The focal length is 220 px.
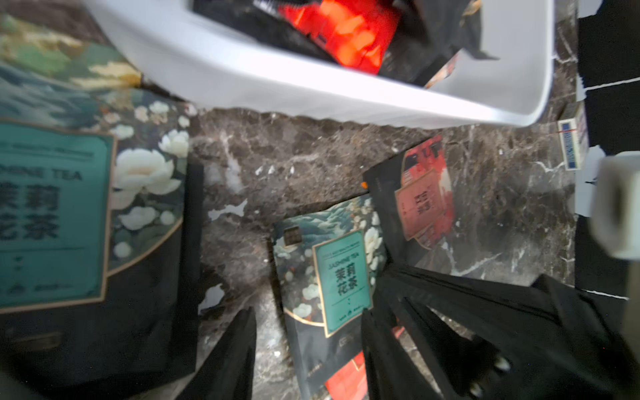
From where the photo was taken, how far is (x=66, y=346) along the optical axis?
0.068 meters

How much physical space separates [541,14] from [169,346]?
26.0 cm

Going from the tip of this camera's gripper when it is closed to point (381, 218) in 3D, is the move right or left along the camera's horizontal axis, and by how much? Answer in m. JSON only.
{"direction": "right", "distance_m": 0.046}

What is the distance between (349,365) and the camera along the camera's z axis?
0.139m

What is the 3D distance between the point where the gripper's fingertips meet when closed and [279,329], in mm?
36

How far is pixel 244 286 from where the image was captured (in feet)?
0.364

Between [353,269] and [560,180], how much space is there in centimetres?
45.5

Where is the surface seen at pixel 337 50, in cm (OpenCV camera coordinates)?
(1.1, -6.4, 10.7)

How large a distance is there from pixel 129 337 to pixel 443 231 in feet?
0.697

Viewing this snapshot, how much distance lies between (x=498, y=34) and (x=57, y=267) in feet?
0.833

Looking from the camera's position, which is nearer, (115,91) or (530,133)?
(115,91)

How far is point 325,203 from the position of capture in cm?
13.5

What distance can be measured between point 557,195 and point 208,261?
518mm

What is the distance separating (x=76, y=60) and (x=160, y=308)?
3.38 inches

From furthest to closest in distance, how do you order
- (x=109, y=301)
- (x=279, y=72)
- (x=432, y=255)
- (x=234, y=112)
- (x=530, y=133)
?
(x=530, y=133)
(x=432, y=255)
(x=234, y=112)
(x=109, y=301)
(x=279, y=72)

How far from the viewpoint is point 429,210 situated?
182 millimetres

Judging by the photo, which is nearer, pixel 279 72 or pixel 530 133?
pixel 279 72

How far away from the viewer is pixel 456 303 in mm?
101

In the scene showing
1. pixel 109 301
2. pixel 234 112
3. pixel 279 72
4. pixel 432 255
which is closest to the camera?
pixel 279 72

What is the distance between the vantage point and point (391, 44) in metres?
0.128

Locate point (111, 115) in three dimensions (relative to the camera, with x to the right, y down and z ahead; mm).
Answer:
(-67, -24, 74)

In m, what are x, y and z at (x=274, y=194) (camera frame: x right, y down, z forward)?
(-0.021, 0.000, 0.118)

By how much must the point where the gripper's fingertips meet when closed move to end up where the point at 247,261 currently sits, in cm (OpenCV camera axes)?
(-3.3, -1.9, 1.6)

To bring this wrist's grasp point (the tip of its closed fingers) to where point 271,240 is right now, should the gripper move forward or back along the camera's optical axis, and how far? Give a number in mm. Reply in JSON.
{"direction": "forward", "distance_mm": 22}

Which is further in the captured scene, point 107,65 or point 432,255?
point 432,255

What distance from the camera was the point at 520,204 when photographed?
0.946 ft

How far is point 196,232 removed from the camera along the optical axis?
90 mm
